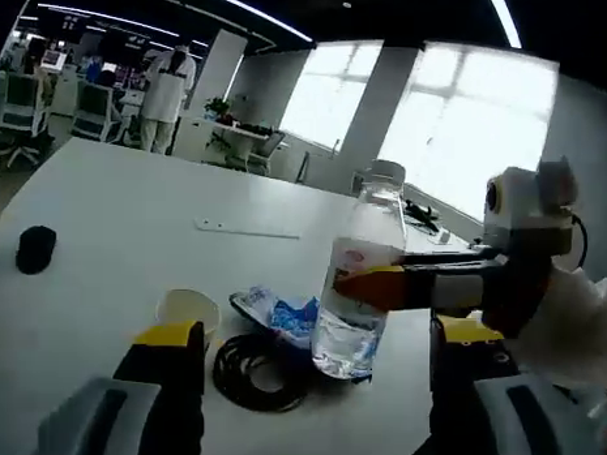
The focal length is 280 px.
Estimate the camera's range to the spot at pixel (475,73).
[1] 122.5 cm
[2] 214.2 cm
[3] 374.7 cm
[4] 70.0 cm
2
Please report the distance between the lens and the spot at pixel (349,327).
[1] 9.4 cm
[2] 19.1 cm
2
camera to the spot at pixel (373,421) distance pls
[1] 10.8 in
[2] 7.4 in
1
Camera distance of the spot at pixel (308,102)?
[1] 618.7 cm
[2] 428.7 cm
2
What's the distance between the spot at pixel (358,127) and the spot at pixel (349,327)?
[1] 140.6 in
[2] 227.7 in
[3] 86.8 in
1
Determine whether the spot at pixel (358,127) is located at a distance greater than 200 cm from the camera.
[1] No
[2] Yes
2
